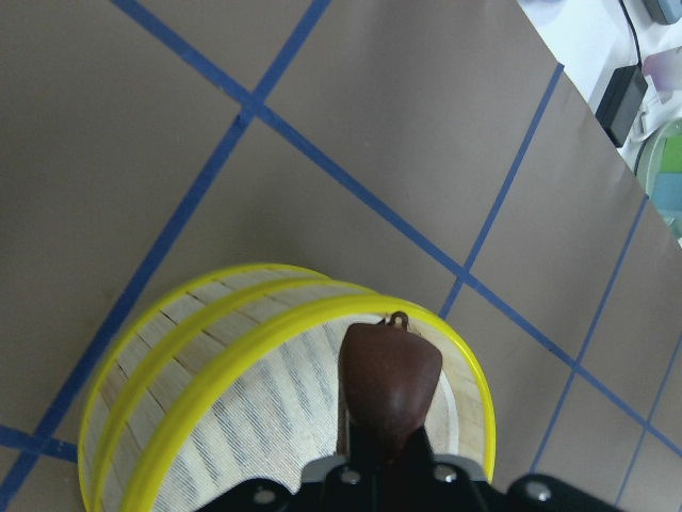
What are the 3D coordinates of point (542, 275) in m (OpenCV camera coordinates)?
(0.207, 0.022, 0.516)

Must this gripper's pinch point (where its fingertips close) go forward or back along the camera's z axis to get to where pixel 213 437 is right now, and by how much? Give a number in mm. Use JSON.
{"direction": "forward", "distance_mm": 84}

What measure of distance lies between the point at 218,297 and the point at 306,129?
138 mm

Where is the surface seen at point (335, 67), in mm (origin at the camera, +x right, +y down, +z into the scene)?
(-7, -133, 350)

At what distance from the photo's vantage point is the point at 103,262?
28.3 centimetres

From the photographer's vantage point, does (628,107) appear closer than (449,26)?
No

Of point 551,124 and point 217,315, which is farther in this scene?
point 551,124

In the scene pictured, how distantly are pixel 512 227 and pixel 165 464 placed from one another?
38.5 cm

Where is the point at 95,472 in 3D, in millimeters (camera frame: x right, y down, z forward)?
(-120, 104, 236)

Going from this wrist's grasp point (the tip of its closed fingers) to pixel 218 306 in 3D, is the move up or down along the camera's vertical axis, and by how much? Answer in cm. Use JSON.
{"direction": "up", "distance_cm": 3.2}

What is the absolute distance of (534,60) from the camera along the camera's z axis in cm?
46.5

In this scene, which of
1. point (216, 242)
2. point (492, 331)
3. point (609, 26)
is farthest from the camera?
point (609, 26)

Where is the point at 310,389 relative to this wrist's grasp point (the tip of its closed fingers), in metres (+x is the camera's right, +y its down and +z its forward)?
(-0.031, 0.016, 0.112)

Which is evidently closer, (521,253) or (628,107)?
(521,253)

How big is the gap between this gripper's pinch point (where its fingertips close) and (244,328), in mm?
92

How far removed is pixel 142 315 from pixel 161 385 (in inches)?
3.30

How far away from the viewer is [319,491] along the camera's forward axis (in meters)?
0.114

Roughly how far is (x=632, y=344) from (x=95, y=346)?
2.079ft

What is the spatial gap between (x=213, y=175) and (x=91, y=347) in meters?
0.125

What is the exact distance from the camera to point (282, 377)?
0.858 ft

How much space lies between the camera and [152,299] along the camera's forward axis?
30.1cm

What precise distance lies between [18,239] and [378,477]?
0.233 m

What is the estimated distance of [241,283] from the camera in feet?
0.951

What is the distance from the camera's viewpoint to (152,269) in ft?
0.980

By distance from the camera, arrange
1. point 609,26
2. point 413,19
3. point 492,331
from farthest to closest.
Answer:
1. point 609,26
2. point 492,331
3. point 413,19

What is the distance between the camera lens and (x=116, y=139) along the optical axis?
0.279 metres

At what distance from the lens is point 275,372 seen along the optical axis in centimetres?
25.8
